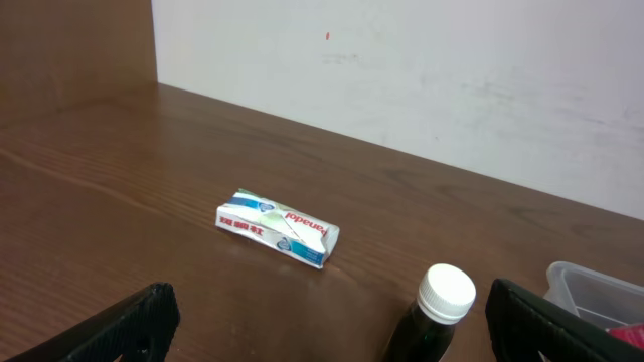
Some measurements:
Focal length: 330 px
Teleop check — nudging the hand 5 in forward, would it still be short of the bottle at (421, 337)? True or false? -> false
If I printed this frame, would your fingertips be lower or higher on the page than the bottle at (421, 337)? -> higher
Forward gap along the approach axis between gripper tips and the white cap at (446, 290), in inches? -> 2.6 in
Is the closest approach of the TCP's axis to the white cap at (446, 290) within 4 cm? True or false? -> false
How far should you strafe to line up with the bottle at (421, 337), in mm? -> right: 58 mm
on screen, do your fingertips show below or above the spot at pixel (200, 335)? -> above
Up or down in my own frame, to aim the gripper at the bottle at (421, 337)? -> down
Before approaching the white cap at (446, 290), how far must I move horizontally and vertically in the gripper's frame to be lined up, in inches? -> right: 2.7 in, then down: 2.5 in
